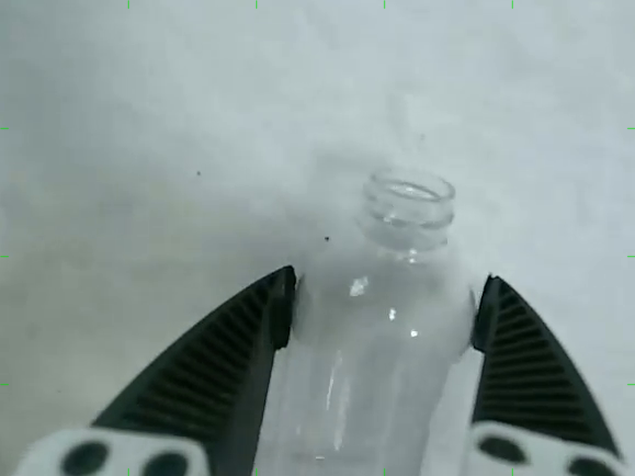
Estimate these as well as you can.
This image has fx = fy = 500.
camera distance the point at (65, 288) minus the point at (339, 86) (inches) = 1.3
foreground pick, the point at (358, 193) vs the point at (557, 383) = point at (557, 383)
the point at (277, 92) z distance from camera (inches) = 4.6
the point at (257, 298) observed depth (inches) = 4.8
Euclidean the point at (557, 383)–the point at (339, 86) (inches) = 3.0
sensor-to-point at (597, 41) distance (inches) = 4.2
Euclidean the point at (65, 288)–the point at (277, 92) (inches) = 3.4
